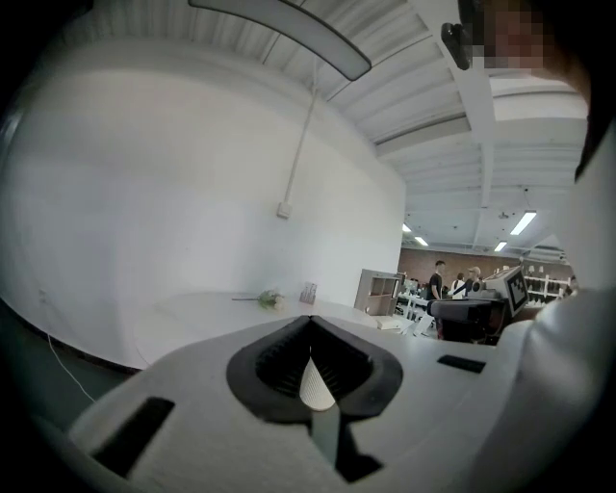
- What's the camera's distance to the spot at pixel (241, 212)? Use a full sentence.
- Looking through the camera, the spot at pixel (241, 212) is about 82.0 centimeters away.
- Which would the camera see as farther away: the spot at pixel (383, 163) or the spot at pixel (321, 174)? Use a full sentence.
- Checking the spot at pixel (383, 163) against the spot at pixel (321, 174), the farther from the camera turns out to be the spot at pixel (383, 163).
- Camera distance of the spot at pixel (203, 163)? Use a full sentence.
- The z-distance from the camera to the spot at pixel (203, 163) is 66.1 centimeters.
- From where this photo was taken, how far away is the spot at pixel (214, 199)? Use a full sentence.
- Measured from the camera, the spot at pixel (214, 199) is 72.4 centimeters away.
- I'm wondering how far the spot at pixel (246, 152) is from the spot at pixel (303, 284). Use a full sentence.
- In the real scene, the spot at pixel (303, 284) and the spot at pixel (246, 152) are separated by 102.3 centimeters, point to point.
- depth from camera for the spot at pixel (303, 284)
Use a full sentence.
- The spot at pixel (303, 284) has a depth from the camera of 111.6 centimeters.
